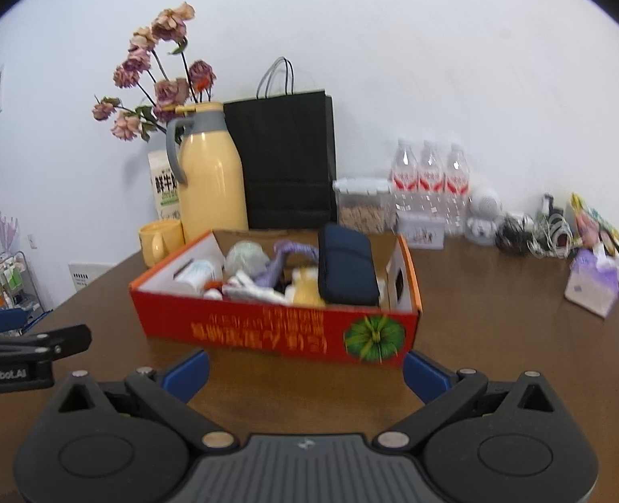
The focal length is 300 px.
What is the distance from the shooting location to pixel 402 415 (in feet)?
0.731

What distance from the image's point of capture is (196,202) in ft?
1.778

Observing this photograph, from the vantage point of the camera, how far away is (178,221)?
1.940 feet

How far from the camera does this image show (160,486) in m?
0.034

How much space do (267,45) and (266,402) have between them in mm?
779

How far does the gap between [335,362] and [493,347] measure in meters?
0.193

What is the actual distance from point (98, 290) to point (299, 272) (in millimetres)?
409

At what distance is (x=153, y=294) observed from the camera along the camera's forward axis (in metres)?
0.304

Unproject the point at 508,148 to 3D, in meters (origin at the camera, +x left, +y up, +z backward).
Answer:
(-0.495, 0.272, -0.597)

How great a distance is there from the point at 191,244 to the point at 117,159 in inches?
26.88

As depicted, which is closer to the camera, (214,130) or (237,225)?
(214,130)

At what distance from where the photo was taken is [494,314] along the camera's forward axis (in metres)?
0.355

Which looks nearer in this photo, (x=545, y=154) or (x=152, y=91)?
(x=545, y=154)

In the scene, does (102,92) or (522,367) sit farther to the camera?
(102,92)

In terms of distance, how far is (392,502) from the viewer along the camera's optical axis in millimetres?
34

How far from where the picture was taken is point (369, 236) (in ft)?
1.524

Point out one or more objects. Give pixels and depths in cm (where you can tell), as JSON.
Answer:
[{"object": "purple cloth", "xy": [275, 265], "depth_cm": 37.3}, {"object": "purple tissue pack", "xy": [592, 279]}, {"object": "pale crumpled ball", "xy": [245, 255], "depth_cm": 41.9}, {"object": "red cardboard box", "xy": [275, 333], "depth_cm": 28.8}, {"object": "dark blue pouch", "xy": [347, 271], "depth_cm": 33.2}, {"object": "white bottle", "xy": [196, 273], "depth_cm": 36.0}]

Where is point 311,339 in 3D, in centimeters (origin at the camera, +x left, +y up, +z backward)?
(-0.2, -8.5, -28.2)
